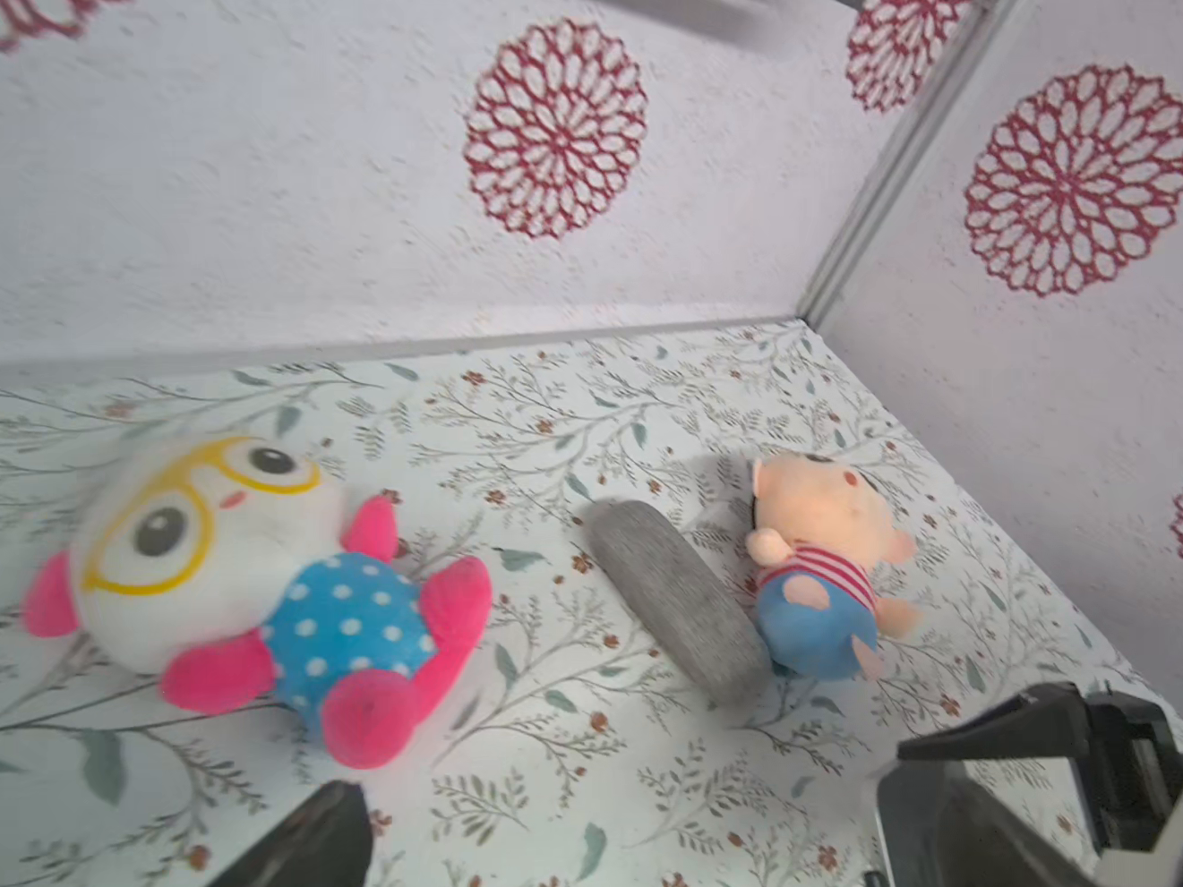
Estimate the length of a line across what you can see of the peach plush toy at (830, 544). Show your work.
Real size ≈ 15.3 cm
Endpoints: (827, 459), (837, 678)
Size in the image = √((837 - 827)² + (678 - 459)²) = 219 px
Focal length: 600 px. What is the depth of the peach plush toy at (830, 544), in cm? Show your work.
Distance from the camera = focal length × real size / size in the image = 600 × 15.3 / 219 = 41.9 cm
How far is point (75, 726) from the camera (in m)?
0.27
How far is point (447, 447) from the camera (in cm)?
44.9
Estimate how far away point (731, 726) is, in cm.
38.9
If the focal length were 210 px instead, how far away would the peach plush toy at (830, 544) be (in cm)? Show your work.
Distance from the camera = focal length × real size / size in the image = 210 × 15.3 / 219 = 14.7 cm
